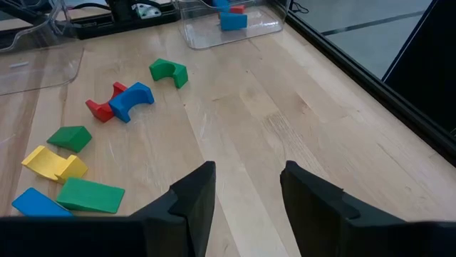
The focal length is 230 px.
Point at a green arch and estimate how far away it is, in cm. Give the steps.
Location: (169, 71)
Endpoints: (149, 66), (187, 78)
Span in the image = sqrt((187 - 149)**2 + (78 - 66)**2) = 40 px
True span ~ 6.9 cm
Distance from the camera = focal length * true span / span in the image = 230 * 6.9 / 40 = 39.7 cm
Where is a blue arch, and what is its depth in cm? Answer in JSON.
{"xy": [133, 101], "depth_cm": 37.0}
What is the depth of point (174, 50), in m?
0.492
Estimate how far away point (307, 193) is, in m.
0.078
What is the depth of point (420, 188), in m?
0.278
